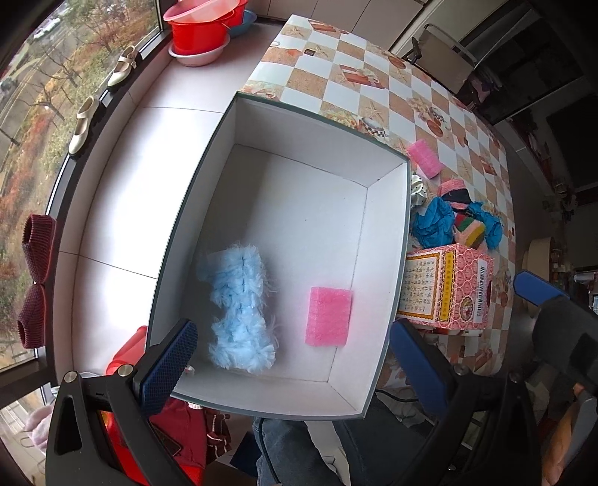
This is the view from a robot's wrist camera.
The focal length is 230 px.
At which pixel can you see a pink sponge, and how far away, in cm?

329,316, 25.4 centimeters

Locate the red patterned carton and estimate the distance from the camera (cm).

444,288, 17.1 centimeters

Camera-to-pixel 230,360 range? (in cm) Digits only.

20.5

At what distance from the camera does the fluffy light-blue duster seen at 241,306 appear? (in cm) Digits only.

22.1

